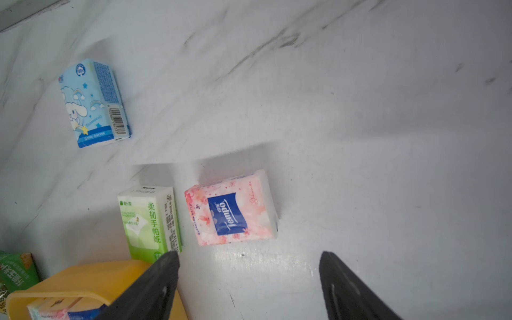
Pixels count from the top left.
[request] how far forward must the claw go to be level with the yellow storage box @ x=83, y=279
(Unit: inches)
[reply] 2.3 in
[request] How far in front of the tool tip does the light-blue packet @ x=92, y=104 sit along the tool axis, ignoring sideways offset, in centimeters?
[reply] 11.5 cm
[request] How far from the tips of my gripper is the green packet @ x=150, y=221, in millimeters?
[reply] 131 mm
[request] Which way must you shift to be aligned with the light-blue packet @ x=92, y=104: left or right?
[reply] left
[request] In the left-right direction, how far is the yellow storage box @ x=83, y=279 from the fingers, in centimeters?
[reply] left by 18.8 cm
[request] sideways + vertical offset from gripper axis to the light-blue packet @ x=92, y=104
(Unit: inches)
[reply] left by 6.1 in / up by 2.2 in
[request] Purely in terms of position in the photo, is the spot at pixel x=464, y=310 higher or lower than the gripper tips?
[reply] lower
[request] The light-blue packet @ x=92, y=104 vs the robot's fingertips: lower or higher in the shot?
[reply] higher
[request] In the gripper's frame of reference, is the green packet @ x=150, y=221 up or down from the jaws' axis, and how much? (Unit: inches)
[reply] down by 1.7 in
